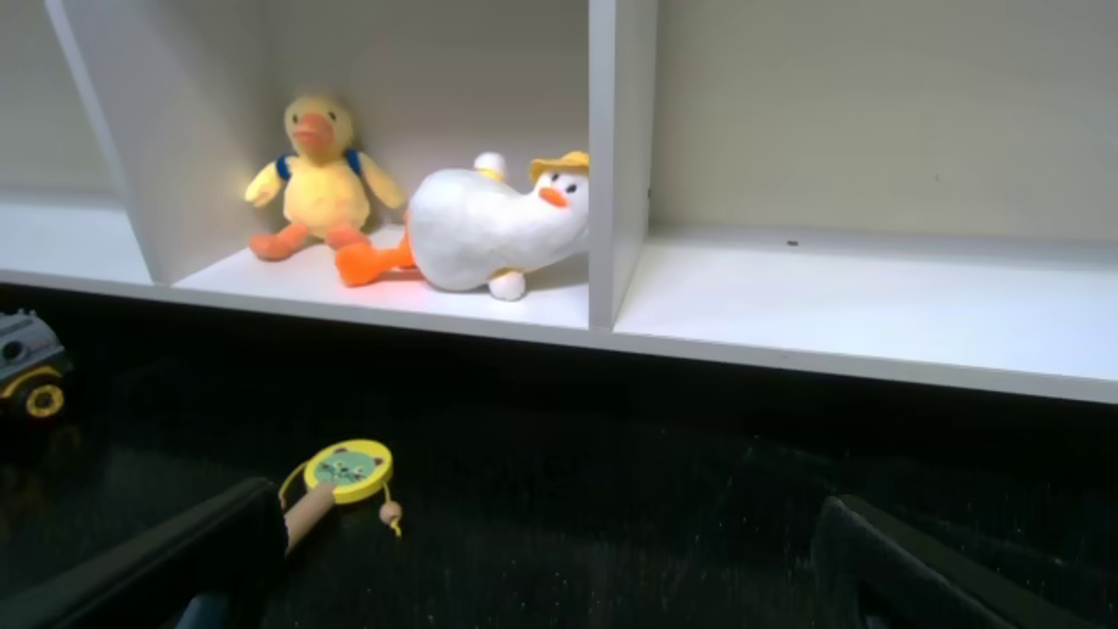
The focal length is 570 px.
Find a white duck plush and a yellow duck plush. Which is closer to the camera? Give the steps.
White duck plush: pixel (486, 235), depth ~ 34.0 cm
Yellow duck plush: pixel (324, 172), depth ~ 44.2 cm
Depths: 34.0 < 44.2
Closer: white duck plush
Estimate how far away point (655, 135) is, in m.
0.457
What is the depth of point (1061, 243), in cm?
42.0
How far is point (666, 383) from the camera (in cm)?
42.4
